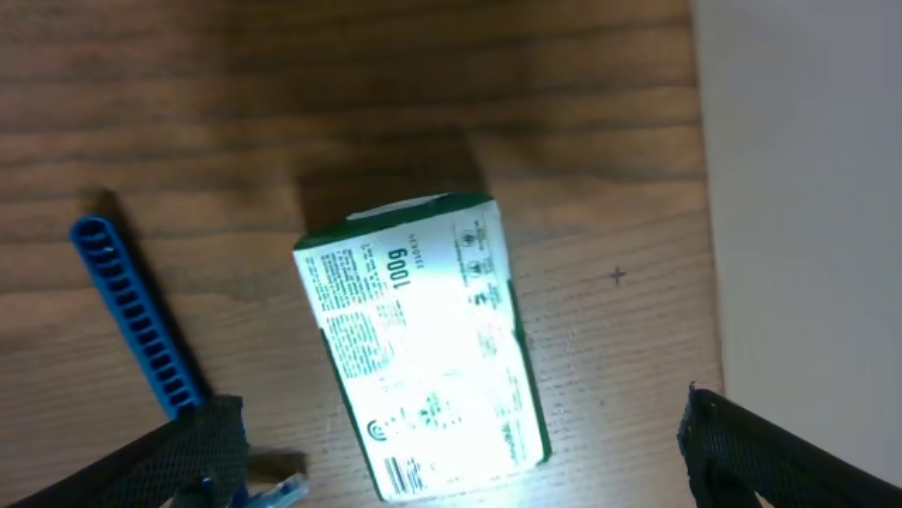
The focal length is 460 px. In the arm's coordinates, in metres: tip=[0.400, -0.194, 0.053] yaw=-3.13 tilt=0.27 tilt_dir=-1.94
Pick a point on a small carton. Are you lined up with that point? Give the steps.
Small carton: at (422, 346)
Where the gripper would land: (438, 351)
Error right in the image ≈ -0.005 m
Error up in the image ≈ 0.001 m
Image right, in the arm's axes = (cos(yaw), sin(yaw)) = (cos(-3.13), sin(-3.13)) = (-1.000, -0.012)
Image up, in the arm's axes = (-sin(yaw), cos(yaw)) = (0.012, -1.000)
Move = error right * image right + error up * image up = -0.005 * (-1.000, -0.012) + 0.001 * (0.012, -1.000) = (0.005, -0.001) m
Target = tip + move = (0.400, -0.194) + (0.005, -0.001) = (0.405, -0.195) m
Distance to move = sqrt(0.005^2 + (-0.001)^2) = 0.005 m
Lined up (within 0.02 m)? 0.005 < 0.02, so yes
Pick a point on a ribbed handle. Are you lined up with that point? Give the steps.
Ribbed handle: at (134, 313)
Where the gripper would land: (438, 351)
Error right in the image ≈ -0.092 m
Error up in the image ≈ 0.005 m
Image right, in the arm's axes = (cos(yaw), sin(yaw)) = (cos(-3.13), sin(-3.13)) = (-1.000, -0.012)
Image up, in the arm's axes = (-sin(yaw), cos(yaw)) = (0.012, -1.000)
Move = error right * image right + error up * image up = -0.092 * (-1.000, -0.012) + 0.005 * (0.012, -1.000) = (0.092, -0.004) m
Target = tip + move = (0.400, -0.194) + (0.092, -0.004) = (0.492, -0.198) m
Distance to move = sqrt(0.092^2 + (-0.004)^2) = 0.092 m
Lined up (within 0.02 m)? 0.092 >= 0.02, so no
